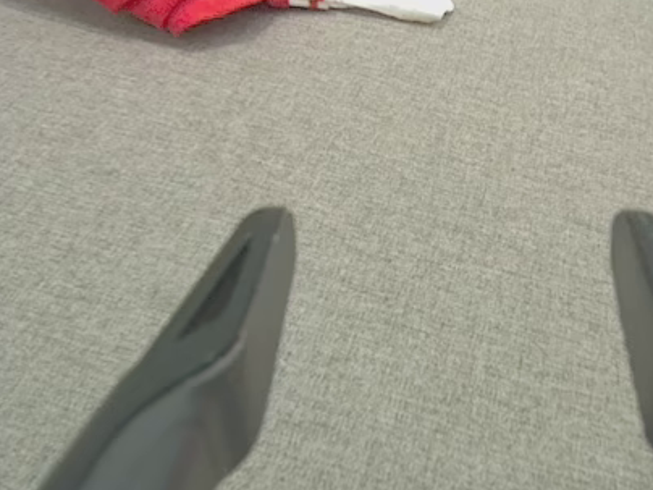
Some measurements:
please estimate depth for the point at (438, 46)
Use centimeters. Format: JSON
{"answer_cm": 31.2}
Range to the point at (577, 342)? Use centimeters. Format: JSON
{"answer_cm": 21.2}
Between the point at (508, 109) and the point at (390, 400), which is nearer the lens? Format: JSON
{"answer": "point at (390, 400)"}
How far does the point at (631, 80) lie from the point of view of this shot? Use centimeters. Format: JSON
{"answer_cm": 30.6}
